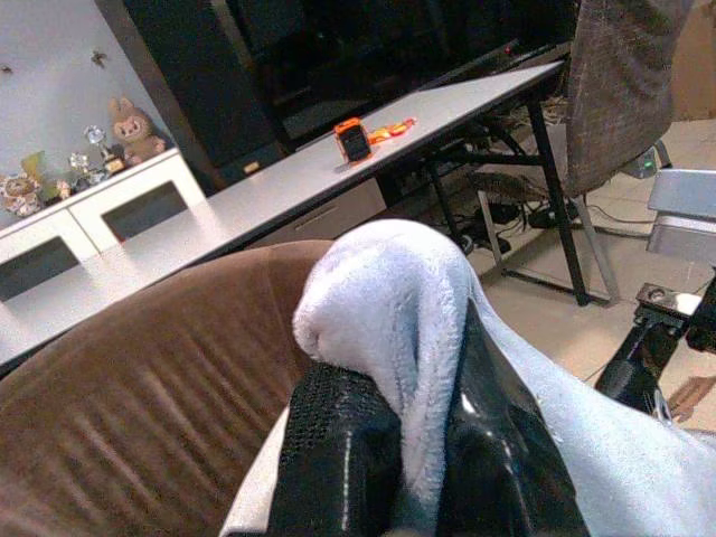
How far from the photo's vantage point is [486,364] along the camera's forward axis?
0.219 feet

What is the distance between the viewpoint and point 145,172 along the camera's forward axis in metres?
1.32

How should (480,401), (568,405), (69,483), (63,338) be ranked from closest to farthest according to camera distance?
(480,401) → (568,405) → (69,483) → (63,338)

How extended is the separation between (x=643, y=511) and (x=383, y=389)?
0.06 m

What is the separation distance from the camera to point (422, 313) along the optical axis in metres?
0.07

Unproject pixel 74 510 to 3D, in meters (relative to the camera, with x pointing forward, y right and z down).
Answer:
(0.588, -0.372, 0.313)

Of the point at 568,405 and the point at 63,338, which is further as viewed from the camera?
the point at 63,338

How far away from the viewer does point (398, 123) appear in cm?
114.5

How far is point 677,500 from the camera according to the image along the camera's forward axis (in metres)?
0.09

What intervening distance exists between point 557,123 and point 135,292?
1.07 metres

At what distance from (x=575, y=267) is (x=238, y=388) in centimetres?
101.8

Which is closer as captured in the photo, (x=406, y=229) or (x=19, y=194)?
(x=406, y=229)

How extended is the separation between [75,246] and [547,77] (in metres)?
1.32

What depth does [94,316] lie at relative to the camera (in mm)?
727

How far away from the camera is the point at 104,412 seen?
0.64 metres

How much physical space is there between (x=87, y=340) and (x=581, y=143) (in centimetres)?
113.1

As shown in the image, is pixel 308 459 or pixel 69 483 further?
pixel 69 483

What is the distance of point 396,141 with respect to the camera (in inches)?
41.06

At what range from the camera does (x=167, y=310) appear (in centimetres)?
71.2

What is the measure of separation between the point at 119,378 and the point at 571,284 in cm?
129.8

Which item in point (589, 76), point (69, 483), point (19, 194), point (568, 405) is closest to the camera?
point (568, 405)

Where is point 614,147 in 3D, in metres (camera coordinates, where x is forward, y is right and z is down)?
(1.171, 0.646, -0.311)

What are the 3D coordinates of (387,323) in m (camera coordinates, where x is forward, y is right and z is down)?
(0.066, 0.004, 0.008)
